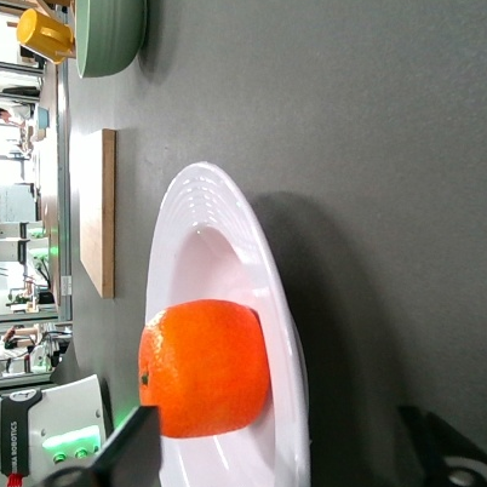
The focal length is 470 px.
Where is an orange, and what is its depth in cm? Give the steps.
Pixel: (205, 367)
Endpoints: (196, 301), (210, 435)
Apparent span = √((210 − 196)² + (435 − 301)²) = 135 px
Physical span ≈ 6.3 cm
Depth = focal length × physical span / apparent span = 470 × 6.3 / 135 = 21.9 cm
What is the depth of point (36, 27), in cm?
81.7
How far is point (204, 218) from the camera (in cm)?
23.8
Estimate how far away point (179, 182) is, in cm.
25.2
